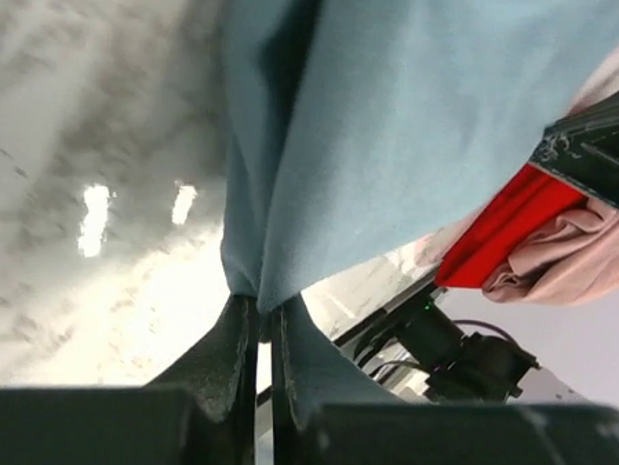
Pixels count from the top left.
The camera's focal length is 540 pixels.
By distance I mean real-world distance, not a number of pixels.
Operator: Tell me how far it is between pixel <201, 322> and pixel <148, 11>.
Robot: About 14.5 cm.
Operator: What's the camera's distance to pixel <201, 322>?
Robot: I'd estimate 21.3 cm.
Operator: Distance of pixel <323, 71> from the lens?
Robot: Maybe 11.1 cm.
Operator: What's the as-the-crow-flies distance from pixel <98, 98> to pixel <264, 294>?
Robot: The distance is about 6.1 cm.
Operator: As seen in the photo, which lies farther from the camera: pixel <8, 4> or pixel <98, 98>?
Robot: That's pixel <98, 98>.
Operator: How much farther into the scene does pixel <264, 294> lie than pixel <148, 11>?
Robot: Pixel <264, 294> is 4.3 cm farther back.
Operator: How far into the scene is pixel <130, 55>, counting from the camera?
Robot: I'd estimate 9.2 cm.
